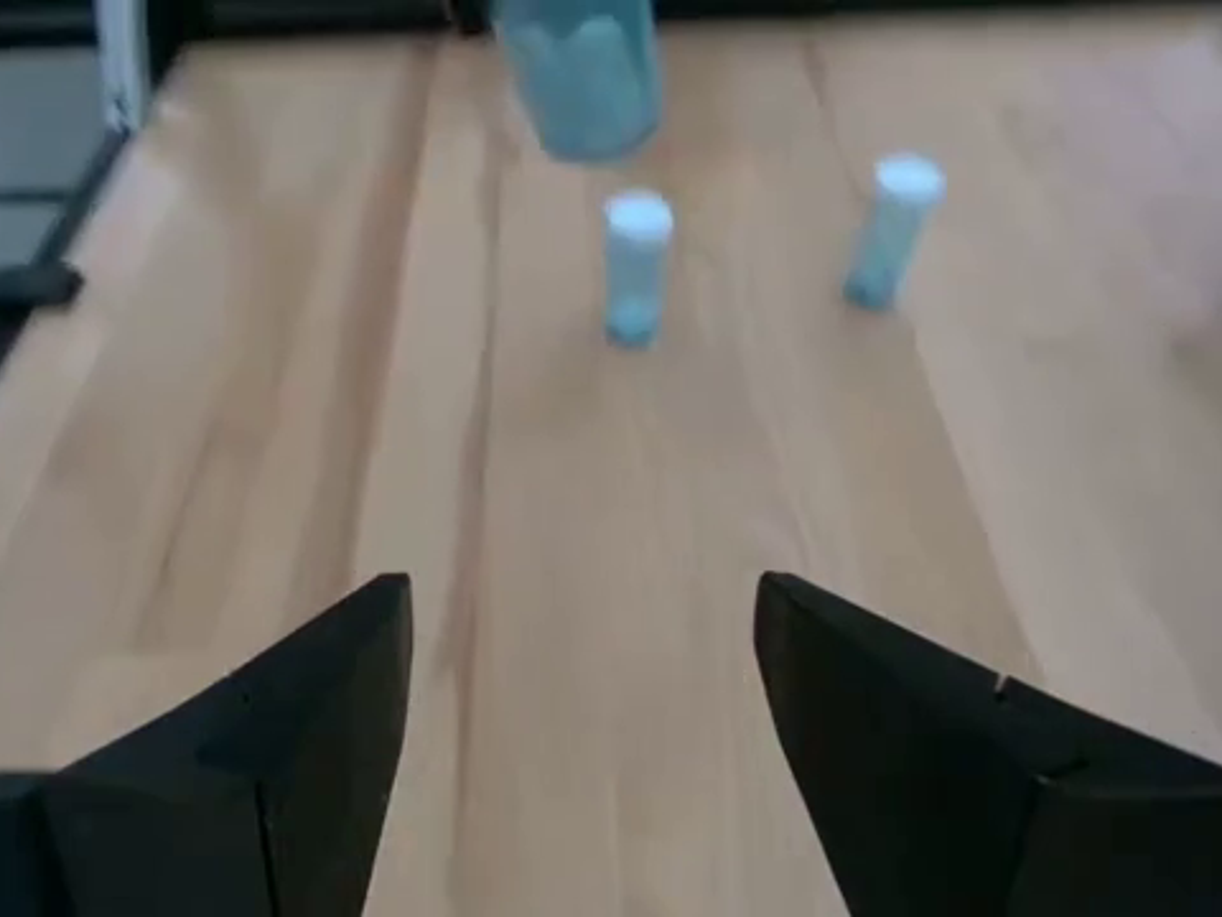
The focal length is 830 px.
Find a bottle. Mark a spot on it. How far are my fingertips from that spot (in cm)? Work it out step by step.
Where the fingertips would meet: pixel (582, 604), depth ~ 10.9 cm
Bottle: pixel (910, 182), depth ~ 33.7 cm
Ahead = object depth - fingertip depth = 33.7 - 10.9 = 22.8 cm
Right of the fingertips ~ 15.7 cm
Down from the fingertips ~ -13.4 cm
Total distance = sqrt(ahead**2 + right**2 + down**2) = sqrt(22.8**2 + 15.7**2 + (-13.4)**2) = 30.8 cm
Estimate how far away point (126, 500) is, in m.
0.33
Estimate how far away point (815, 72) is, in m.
0.51
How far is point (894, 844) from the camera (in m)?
0.07
